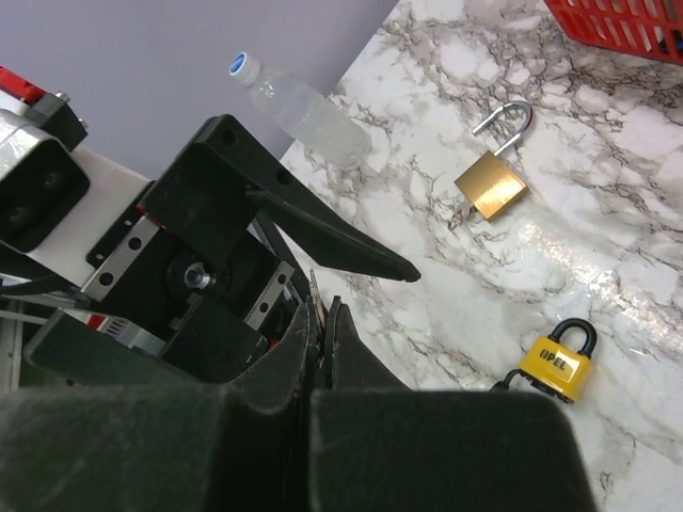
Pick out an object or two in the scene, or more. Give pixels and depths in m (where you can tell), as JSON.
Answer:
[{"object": "brass padlock", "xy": [493, 181], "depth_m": 0.430}, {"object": "slim grey metal key", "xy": [317, 293]}]

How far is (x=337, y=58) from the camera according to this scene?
0.70 m

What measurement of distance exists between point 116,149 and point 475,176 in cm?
52.7

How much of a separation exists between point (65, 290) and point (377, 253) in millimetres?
150

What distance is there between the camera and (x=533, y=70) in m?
0.46

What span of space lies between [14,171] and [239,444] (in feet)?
0.52

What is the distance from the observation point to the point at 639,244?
341 mm

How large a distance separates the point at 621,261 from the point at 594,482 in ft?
0.57

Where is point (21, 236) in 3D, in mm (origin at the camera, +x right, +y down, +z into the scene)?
(-129, -9, 166)

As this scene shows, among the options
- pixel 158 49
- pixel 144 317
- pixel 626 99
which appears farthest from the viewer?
pixel 158 49

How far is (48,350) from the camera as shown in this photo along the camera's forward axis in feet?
0.51

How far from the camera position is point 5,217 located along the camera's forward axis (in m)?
0.15

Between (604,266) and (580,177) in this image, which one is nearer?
(604,266)

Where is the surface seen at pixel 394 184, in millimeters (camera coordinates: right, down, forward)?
(64, -95, 539)

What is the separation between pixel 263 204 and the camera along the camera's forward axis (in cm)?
21.4

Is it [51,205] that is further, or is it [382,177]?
[382,177]

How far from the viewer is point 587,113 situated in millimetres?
403

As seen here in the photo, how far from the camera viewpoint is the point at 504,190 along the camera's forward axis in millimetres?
420
